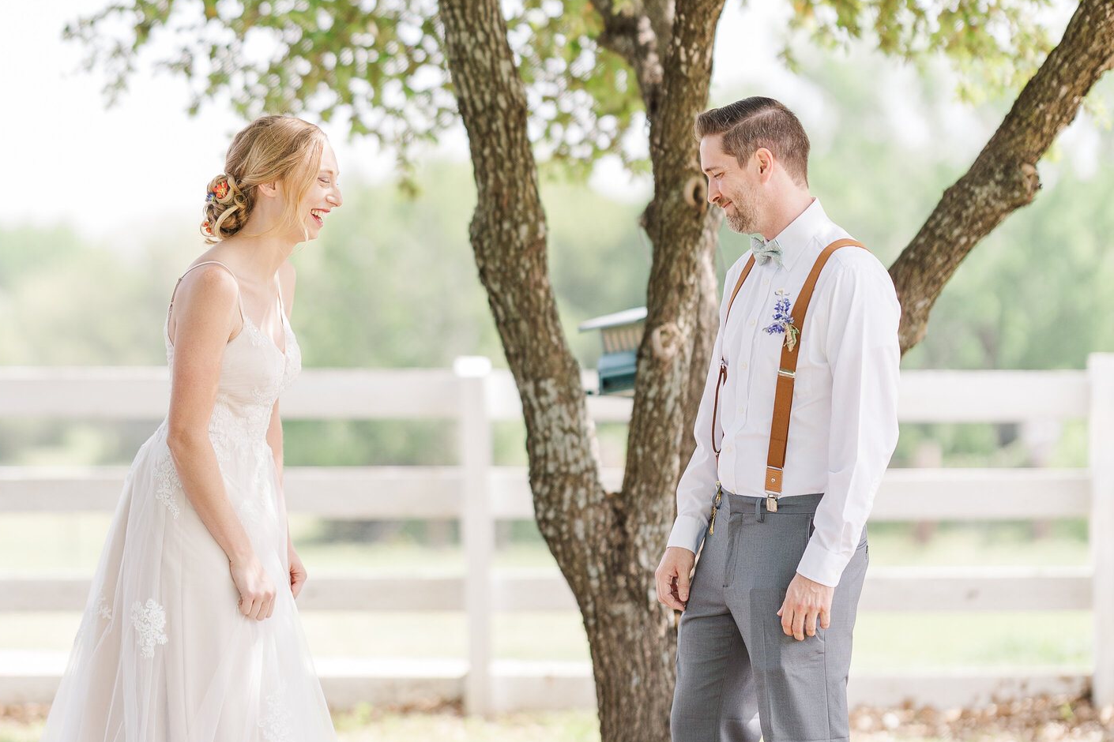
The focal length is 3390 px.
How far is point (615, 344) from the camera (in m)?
10.34
